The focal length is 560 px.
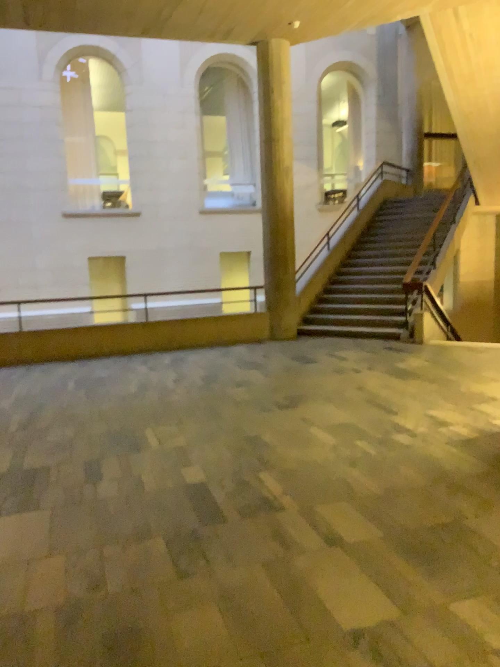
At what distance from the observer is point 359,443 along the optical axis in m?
4.35

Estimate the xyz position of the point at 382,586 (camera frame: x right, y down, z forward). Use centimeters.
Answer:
(60, 117, 252)

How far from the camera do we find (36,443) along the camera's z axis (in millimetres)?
4500

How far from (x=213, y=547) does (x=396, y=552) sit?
92cm

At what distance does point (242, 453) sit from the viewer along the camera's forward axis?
420 cm

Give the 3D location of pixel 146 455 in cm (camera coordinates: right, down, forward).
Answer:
(-78, 98, 421)

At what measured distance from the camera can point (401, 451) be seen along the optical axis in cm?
415

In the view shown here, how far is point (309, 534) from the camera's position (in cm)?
299

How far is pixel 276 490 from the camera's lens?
356 centimetres

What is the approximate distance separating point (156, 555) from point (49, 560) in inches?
21.2

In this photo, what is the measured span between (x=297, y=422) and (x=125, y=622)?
9.03ft

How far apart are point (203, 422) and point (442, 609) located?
2889 millimetres

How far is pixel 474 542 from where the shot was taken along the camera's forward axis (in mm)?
2850

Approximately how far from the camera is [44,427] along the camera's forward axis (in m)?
4.84

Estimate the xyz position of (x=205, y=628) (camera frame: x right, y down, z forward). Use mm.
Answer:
(-177, 1240, 2291)

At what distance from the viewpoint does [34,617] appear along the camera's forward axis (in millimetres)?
2377
